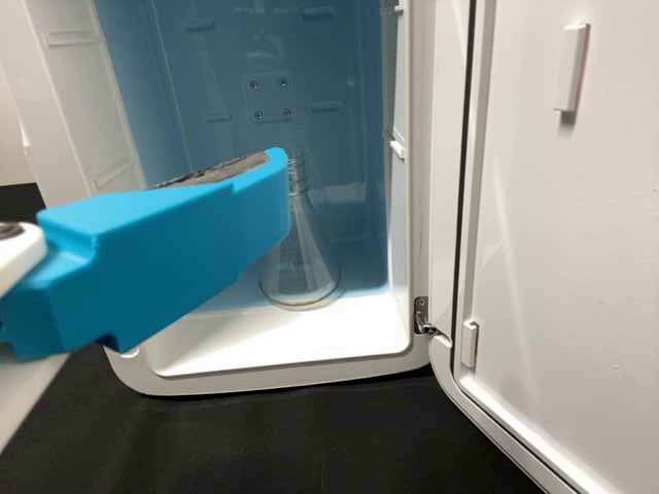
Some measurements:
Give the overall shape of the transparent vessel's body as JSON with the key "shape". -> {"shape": "conical"}
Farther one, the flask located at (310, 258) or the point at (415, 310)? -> flask located at (310, 258)
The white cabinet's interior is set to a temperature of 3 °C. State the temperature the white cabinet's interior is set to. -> 3 °C
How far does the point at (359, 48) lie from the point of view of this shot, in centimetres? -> 44.4
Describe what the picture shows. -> A blue gripper finger reaches in front of a clear conical flask standing inside a small white fridge-like cabinet with a blue interior and its door open.
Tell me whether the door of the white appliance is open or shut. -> It is open.
